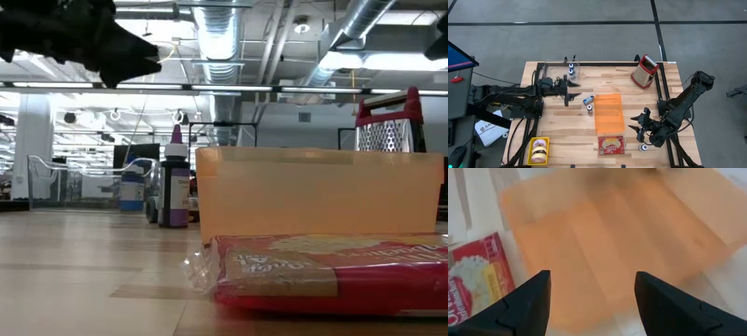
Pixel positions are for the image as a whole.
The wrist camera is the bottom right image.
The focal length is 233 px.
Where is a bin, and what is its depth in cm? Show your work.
Location: (593, 304)
Edges: (526, 267), (736, 185)
Span in pixels = √((736 - 526)² + (267 - 185)²) = 225 px
Real span ≈ 26.9 cm
Distance from the camera = focal length × real span / span in pixels = 233 × 26.9 / 225 = 27.9 cm
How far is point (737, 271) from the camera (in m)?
0.279
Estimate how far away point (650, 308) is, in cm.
8.8
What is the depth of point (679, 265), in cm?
28.8
